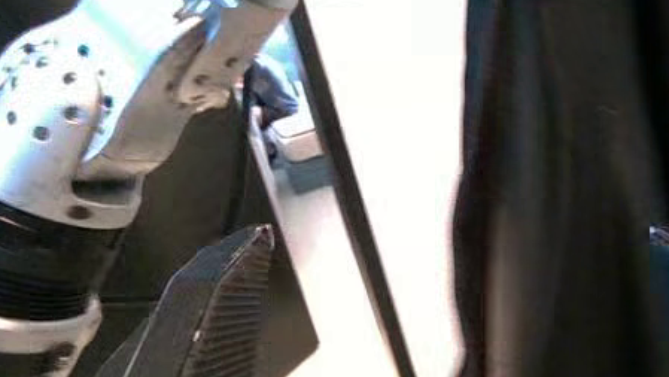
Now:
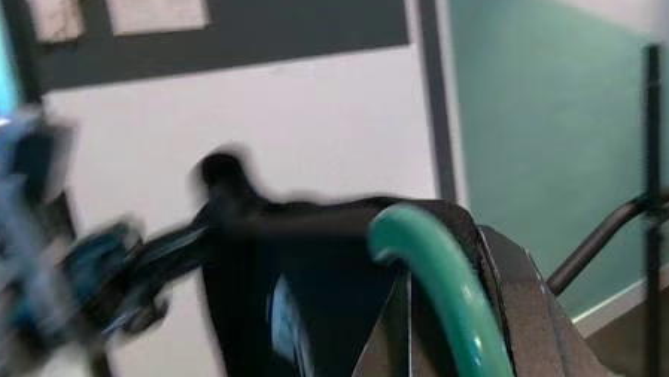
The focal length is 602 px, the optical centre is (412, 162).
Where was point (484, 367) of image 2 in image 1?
moved
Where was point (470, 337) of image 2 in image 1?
moved
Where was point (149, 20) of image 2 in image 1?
out of view
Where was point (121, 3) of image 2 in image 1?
out of view
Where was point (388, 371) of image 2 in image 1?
on the gripper
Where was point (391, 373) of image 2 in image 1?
on the gripper
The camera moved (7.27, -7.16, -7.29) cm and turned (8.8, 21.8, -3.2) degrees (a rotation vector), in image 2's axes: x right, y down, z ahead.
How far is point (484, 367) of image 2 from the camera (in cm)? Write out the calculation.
In image 1: it moved, so can't triangulate
Depth ≈ 6.5 cm
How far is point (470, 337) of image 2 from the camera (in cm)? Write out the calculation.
In image 1: it moved, so can't triangulate
Depth ≈ 6.6 cm
